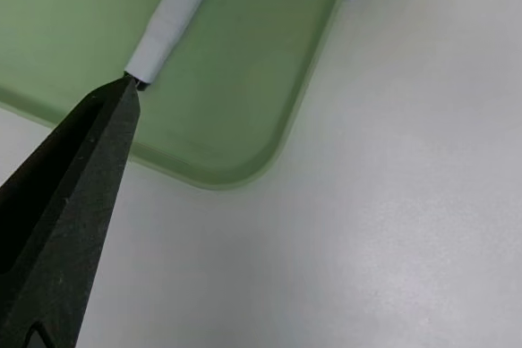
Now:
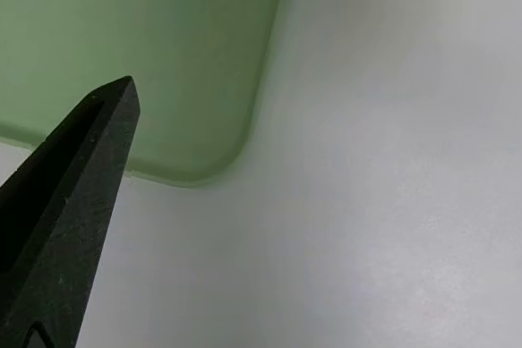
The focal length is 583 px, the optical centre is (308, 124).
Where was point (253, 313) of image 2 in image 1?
[263, 323]
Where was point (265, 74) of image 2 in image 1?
[308, 83]
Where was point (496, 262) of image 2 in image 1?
[514, 301]
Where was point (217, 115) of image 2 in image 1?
[252, 118]
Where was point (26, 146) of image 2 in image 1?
[46, 124]
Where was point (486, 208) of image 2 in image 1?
[512, 246]
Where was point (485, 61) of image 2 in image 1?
out of view
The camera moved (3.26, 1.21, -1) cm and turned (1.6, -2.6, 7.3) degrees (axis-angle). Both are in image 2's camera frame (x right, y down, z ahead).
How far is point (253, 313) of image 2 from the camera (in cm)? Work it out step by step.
Match in image 1: (263, 323)
Lens distortion: small
Without the rotation = (263, 323) rotated by (-1.6, 2.6, -7.3) degrees = (316, 343)
Shift in x = 316 - 253 = 63 px
Pixels from centre = 316 - 308 = 8 px
Depth = (focal length · move right - pixels from centre · move ahead) / shift = (583 · 3.26 - 8 · (-1)) / 63 = (1900.58 - (-8)) / 63 = 1908.58 / 63 = 30.3 cm
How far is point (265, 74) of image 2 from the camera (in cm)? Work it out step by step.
Match in image 1: (308, 83)
Lens distortion: small
Without the rotation = (308, 83) rotated by (-1.6, 2.6, -7.3) degrees = (330, 98)
Shift in x = 330 - 265 = 65 px
Pixels from centre = 330 - 308 = 22 px
Depth = (focal length · move right - pixels from centre · move ahead) / shift = (583 · 3.26 - 22 · (-1)) / 65 = (1900.58 - (-22)) / 65 = 1922.58 / 65 = 29.6 cm
